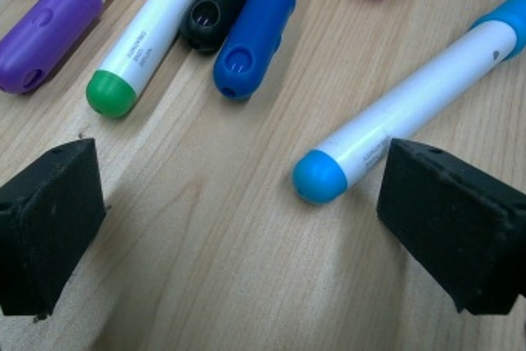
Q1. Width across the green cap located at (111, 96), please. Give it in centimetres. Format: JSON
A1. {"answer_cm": 1.5}

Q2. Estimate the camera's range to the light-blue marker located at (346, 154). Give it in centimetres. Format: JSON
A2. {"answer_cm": 9.1}

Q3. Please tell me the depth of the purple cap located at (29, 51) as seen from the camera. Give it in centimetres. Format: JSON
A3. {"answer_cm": 10.6}

